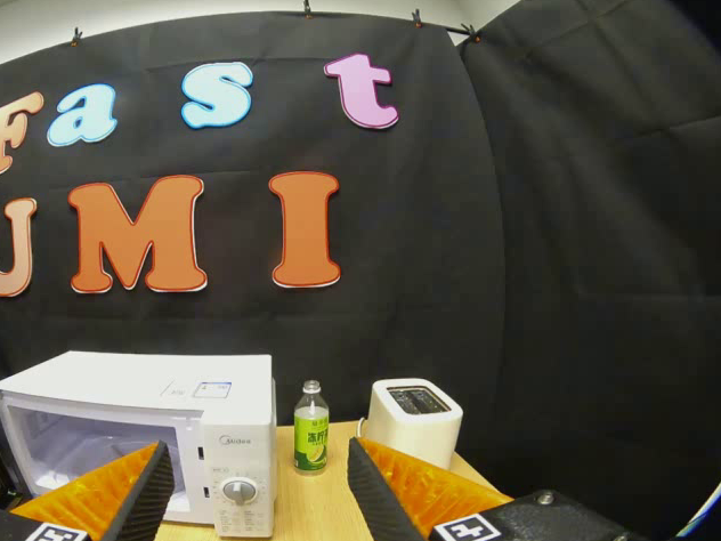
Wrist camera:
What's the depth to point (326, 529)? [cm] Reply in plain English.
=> The distance from the camera to point (326, 529) is 40.4cm.
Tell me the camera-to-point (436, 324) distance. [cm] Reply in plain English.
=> Seen from the camera, point (436, 324) lies at a depth of 92.5cm.
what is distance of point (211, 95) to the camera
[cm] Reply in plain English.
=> Point (211, 95) lies at roughly 78.1cm from the camera.
